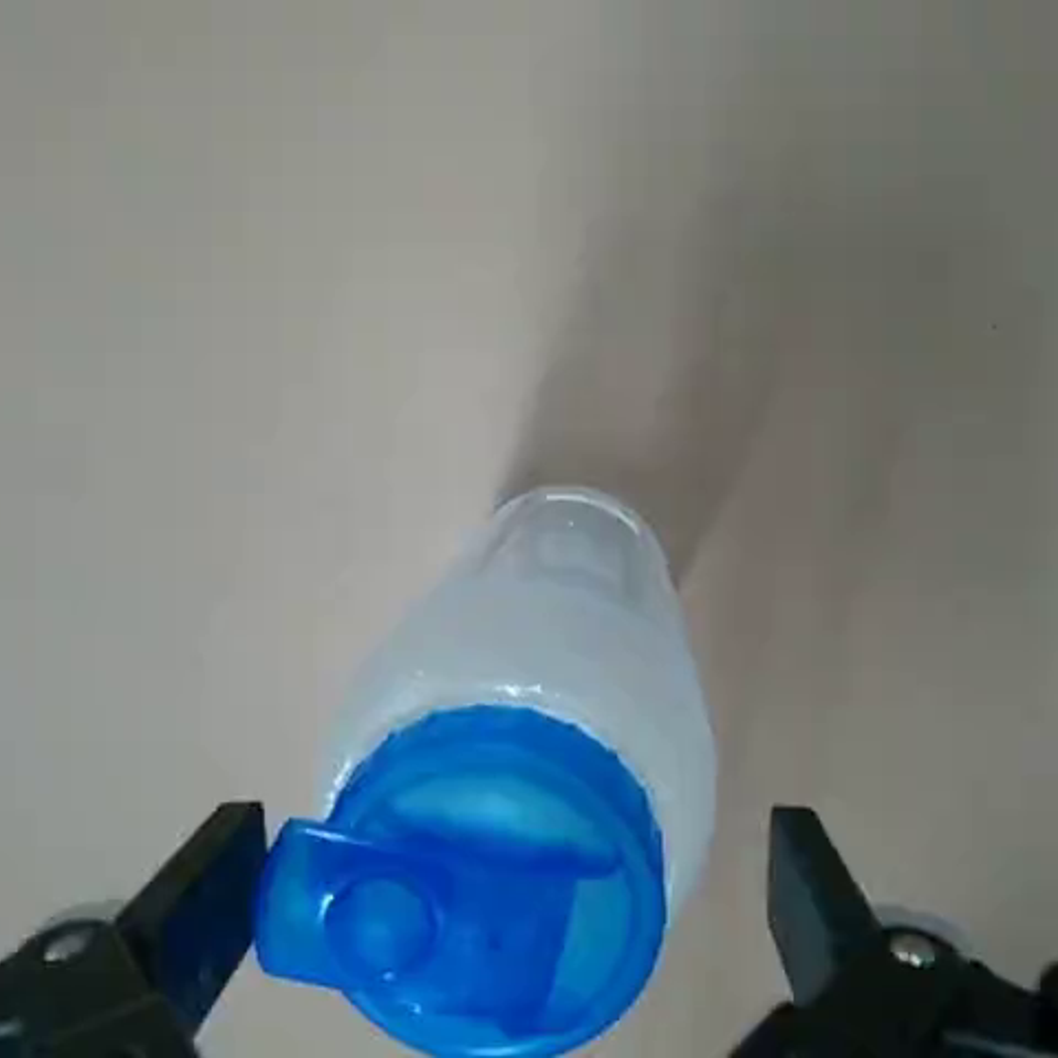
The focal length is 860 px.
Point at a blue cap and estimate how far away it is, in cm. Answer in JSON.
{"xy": [472, 893], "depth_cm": 13.3}
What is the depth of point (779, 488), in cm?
36.3
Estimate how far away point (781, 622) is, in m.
0.37
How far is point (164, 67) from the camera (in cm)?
34.3
